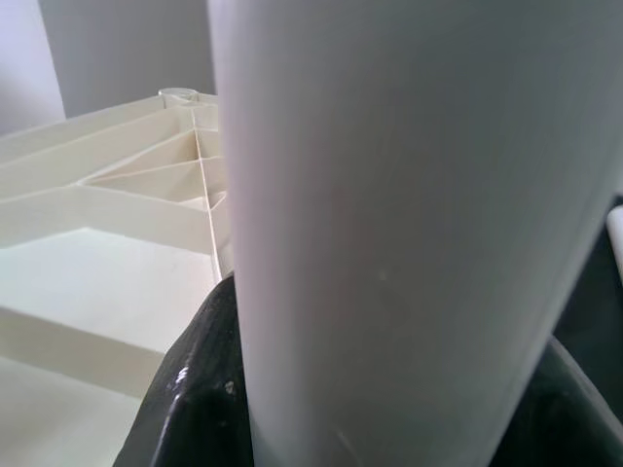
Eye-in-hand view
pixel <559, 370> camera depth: 6.2 cm
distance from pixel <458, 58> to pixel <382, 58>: 0.8 cm
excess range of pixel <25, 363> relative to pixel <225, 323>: 9.8 cm
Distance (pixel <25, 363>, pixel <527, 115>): 19.9 cm
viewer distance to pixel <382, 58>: 4.3 cm
